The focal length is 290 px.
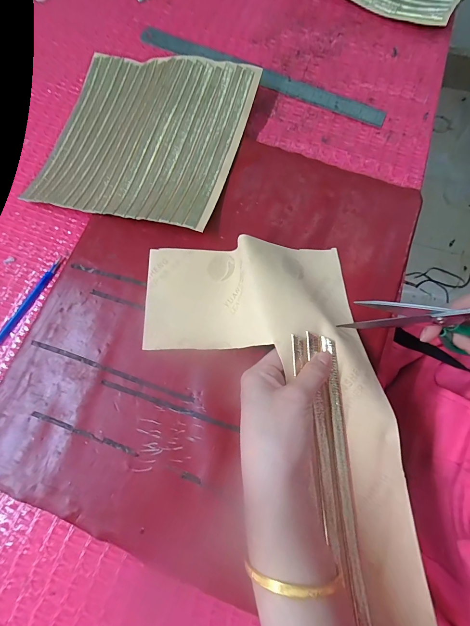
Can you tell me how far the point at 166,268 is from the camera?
281 mm

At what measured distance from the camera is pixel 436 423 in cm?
30.2

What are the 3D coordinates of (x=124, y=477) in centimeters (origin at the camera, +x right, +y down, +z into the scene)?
(-9.1, 13.5, 24.1)

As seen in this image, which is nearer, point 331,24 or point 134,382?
point 134,382

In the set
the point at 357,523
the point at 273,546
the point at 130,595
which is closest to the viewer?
the point at 273,546

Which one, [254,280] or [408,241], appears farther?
[408,241]

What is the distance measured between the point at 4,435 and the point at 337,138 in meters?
0.449

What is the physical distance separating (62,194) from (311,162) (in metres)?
0.265

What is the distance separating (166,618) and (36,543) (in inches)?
4.89

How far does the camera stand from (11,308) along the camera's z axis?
0.968 feet

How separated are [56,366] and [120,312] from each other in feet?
0.234

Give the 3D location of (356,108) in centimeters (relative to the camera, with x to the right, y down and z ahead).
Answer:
(14.4, -24.3, 34.7)

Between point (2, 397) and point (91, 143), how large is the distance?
0.907 feet

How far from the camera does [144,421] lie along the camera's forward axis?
0.826ft

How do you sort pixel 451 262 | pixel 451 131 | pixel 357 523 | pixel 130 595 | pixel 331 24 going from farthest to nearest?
1. pixel 451 131
2. pixel 451 262
3. pixel 331 24
4. pixel 130 595
5. pixel 357 523

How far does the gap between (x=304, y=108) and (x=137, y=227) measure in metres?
0.247

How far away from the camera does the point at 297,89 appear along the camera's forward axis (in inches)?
14.11

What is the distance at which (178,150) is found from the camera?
12.30 inches

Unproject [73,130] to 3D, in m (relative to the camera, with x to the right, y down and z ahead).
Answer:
(-0.188, -0.213, 0.341)

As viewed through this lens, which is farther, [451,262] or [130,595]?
[451,262]

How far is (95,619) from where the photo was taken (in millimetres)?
235

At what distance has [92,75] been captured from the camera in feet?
1.172

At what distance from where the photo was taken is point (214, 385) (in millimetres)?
257
